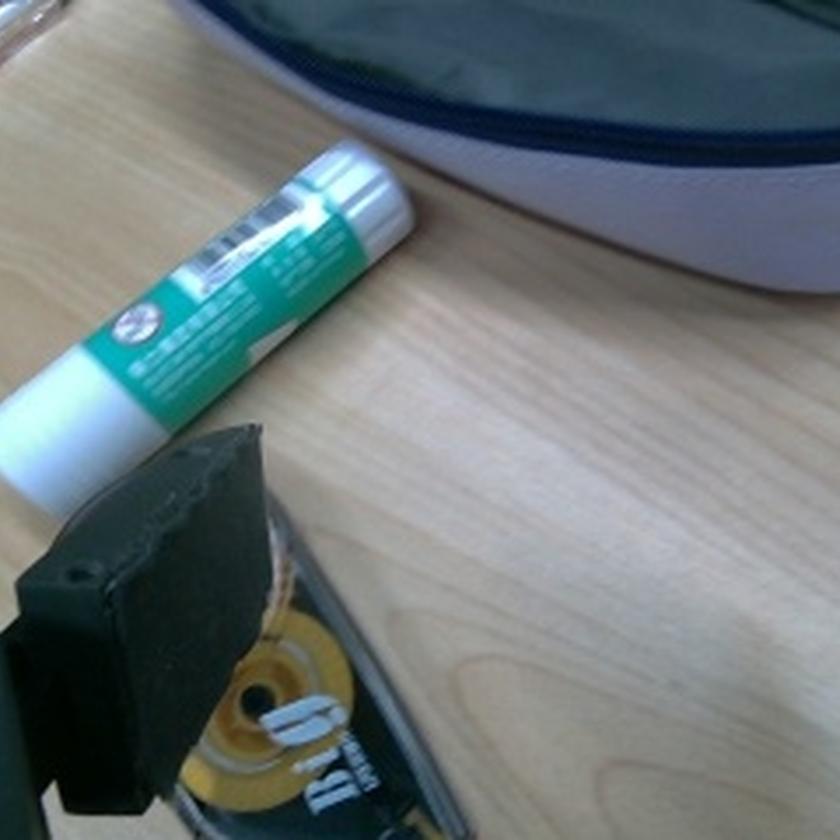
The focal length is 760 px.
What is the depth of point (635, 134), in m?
0.13
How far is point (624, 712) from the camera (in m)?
0.13
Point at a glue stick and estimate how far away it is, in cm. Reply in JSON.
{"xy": [106, 404], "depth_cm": 14.3}
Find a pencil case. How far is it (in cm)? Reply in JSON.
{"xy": [715, 169], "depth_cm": 13.2}
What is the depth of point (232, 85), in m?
0.22
